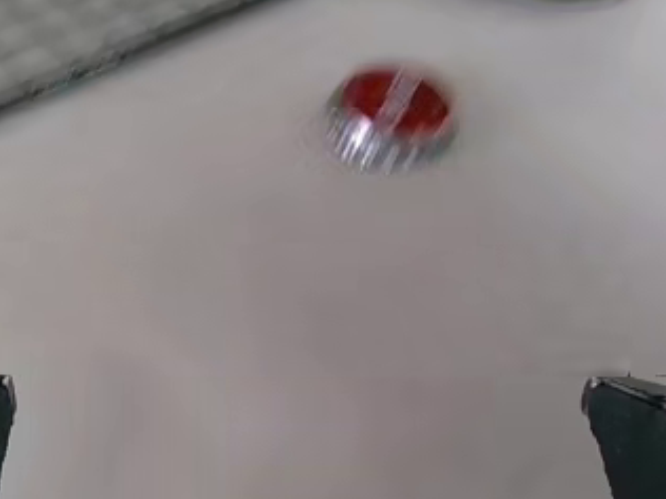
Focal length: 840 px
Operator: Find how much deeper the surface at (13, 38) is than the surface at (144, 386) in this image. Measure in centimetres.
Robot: 6.9 centimeters.
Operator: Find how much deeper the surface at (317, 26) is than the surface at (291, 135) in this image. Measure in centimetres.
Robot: 3.0 centimeters.
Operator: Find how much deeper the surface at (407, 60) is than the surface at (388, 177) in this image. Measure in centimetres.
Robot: 3.0 centimeters.
